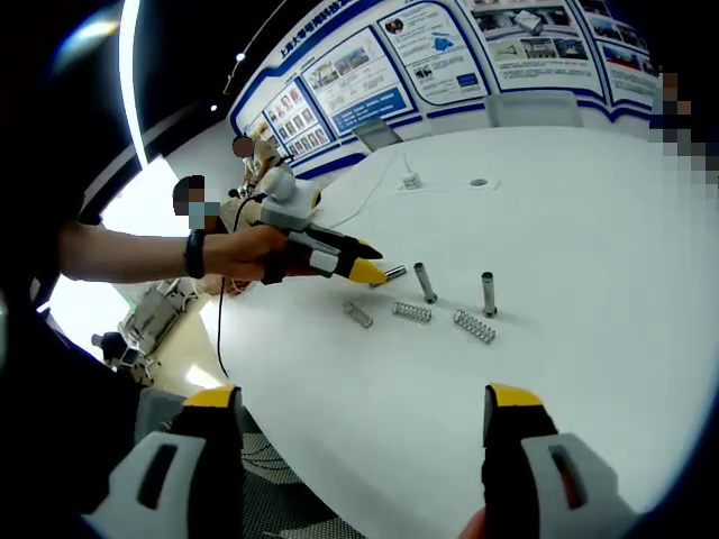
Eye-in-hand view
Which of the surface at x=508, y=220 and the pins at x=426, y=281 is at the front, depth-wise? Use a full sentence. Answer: Out of the surface at x=508, y=220 and the pins at x=426, y=281, closest to the camera is the pins at x=426, y=281.
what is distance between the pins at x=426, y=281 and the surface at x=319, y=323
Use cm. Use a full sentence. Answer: The straight-line distance between the pins at x=426, y=281 and the surface at x=319, y=323 is 17.4 centimeters.
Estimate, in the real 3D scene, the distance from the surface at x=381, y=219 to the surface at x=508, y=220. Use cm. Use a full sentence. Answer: Between the surface at x=381, y=219 and the surface at x=508, y=220, the distance is 27.0 centimeters.
